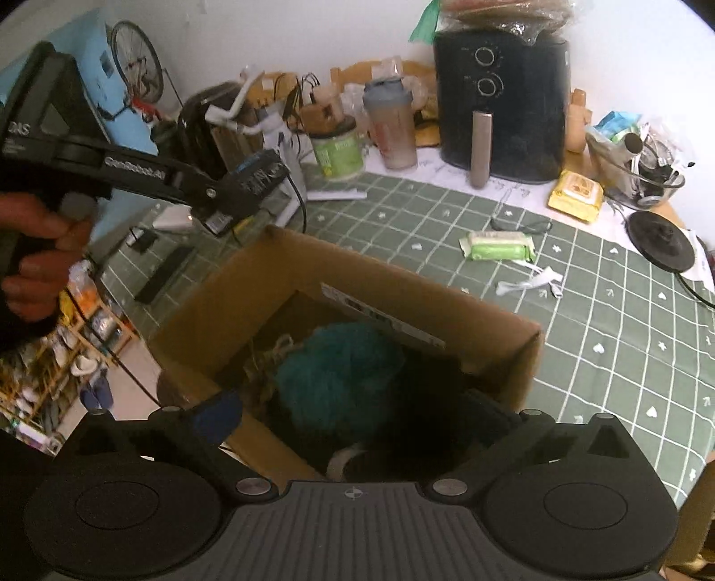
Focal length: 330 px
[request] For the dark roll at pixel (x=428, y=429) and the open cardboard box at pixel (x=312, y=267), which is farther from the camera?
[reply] The open cardboard box, by depth.
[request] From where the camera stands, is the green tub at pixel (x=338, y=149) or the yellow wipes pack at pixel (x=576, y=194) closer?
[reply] The yellow wipes pack sits closer.
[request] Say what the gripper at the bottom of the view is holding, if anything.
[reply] Nothing that can be seen.
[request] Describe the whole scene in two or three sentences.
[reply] An open cardboard box with a teal fluffy item inside sits by a table with a green grid-patterned cover. On the table are a black appliance, a shaker-like cup, a basket of odds and ends and a few small packs. A hand is by a black mechanical arm on the left, and shoes sit on a rack near the floor.
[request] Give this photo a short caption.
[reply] Open box beside a cluttered kitchen table
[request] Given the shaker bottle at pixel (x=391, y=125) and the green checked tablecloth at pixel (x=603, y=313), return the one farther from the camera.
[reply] The farther one is the shaker bottle.
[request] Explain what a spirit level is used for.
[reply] It shows whether a surface is perfectly horizontal or vertical.
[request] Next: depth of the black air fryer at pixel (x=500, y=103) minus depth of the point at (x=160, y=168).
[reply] About 291 millimetres.
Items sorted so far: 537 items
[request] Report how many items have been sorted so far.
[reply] 537 items
